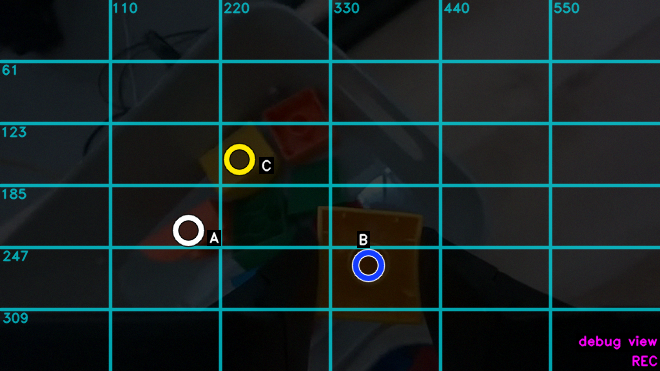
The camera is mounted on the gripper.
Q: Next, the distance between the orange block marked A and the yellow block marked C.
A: 48 mm
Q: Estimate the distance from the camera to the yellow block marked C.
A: 187 mm
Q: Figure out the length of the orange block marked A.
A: 48 mm
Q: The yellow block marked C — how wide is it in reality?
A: 39 mm
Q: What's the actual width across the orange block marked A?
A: 26 mm
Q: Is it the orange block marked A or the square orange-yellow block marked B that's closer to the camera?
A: The square orange-yellow block
